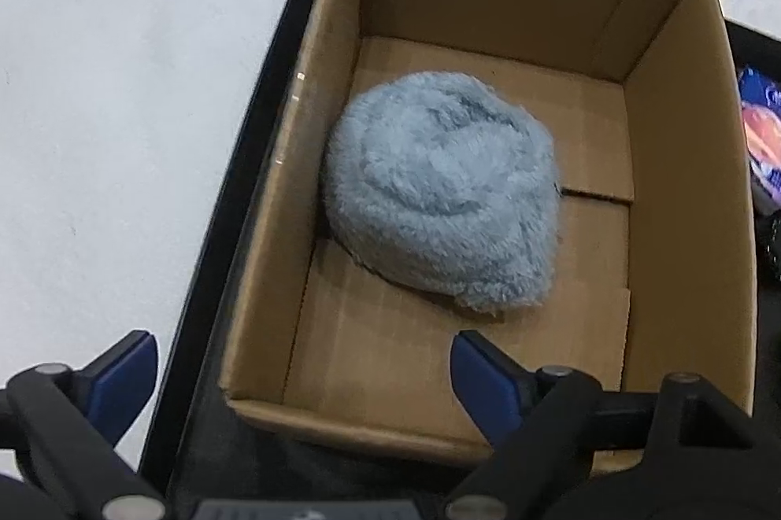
**Suppose the image is cut in two down the middle and only the left piece is saved. Is the part of the cardboard box @ (599, 29) in the saved piece?**
no

**Would you be wrong to say the black tray @ (201, 451) is in neither the centre nor the left of the picture?**
yes

